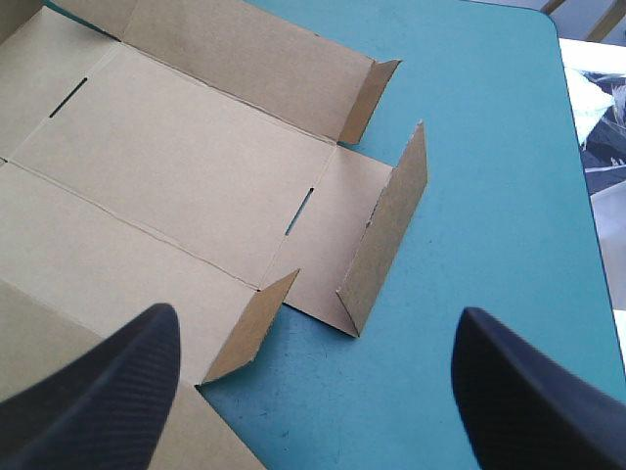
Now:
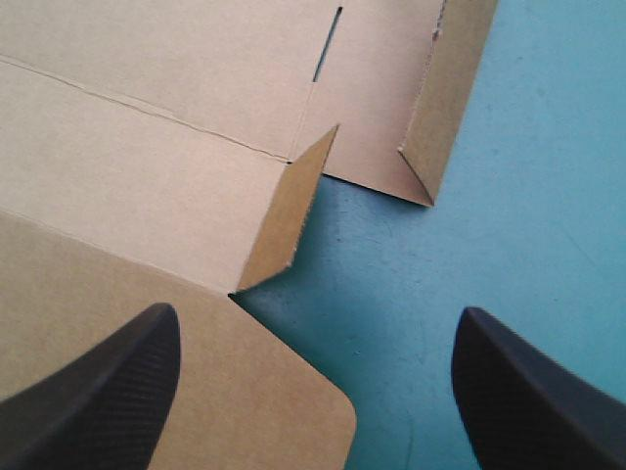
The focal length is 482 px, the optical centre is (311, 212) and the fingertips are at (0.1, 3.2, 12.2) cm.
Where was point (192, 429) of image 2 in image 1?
out of view
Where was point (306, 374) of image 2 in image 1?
[245, 457]
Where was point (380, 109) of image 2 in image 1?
[330, 261]
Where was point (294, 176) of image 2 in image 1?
[261, 300]
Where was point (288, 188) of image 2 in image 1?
[256, 308]
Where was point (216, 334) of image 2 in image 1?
[179, 417]
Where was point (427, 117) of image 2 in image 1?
[358, 272]
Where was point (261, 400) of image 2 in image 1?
out of view
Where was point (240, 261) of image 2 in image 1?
[209, 360]
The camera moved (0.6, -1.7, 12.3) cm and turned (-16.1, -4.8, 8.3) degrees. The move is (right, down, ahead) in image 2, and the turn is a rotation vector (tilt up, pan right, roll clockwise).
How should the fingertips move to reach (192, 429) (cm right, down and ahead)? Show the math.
Same point in image 1: out of view, so can't triangulate
Depth by eye ~ 29.6 cm
Right of the camera = (x - centre x) * depth / focal length = (192 - 311) * 29.6 / 482 = -7.3 cm
Down from the camera = (y - centre y) * depth / focal length = (429 - 212) * 29.6 / 482 = 13.3 cm
Offset = (right, down, depth) - fingertips = (-7.3, 13.3, 29.6) - (0.1, 3.2, 12.2) = (-7.4, 10.1, 17.4) cm
If I closed now, would that point be between the fingertips? no
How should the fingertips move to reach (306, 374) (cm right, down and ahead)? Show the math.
Same point in image 1: (245, 457)
Lens distortion: small
Without the rotation = (245, 457) rotated by (16.1, 4.8, -8.3) degrees = (313, 307)
Shift in y = 307 - 374 = -67 px
Pixels from centre = 307 - 212 = 95 px
Depth = (focal length * move down - pixels from centre * move ahead) / shift = (482 * (-1.7) - 95 * 12.3) / (-67) = (-819.4 - 1168.5) / (-67) = -1987.9 / (-67) = 29.7 cm
Right of the camera = (x - centre x) * depth / focal length = (306 - 311) * 29.7 / 482 = -0.3 cm
Down from the camera = (y - centre y) * depth / focal length = (374 - 212) * 29.7 / 482 = 10.0 cm
Offset = (right, down, depth) - fingertips = (-0.3, 10.0, 29.7) - (0.1, 3.2, 12.2) = (-0.4, 6.8, 17.5) cm
If I closed now, would that point be between the fingertips? no
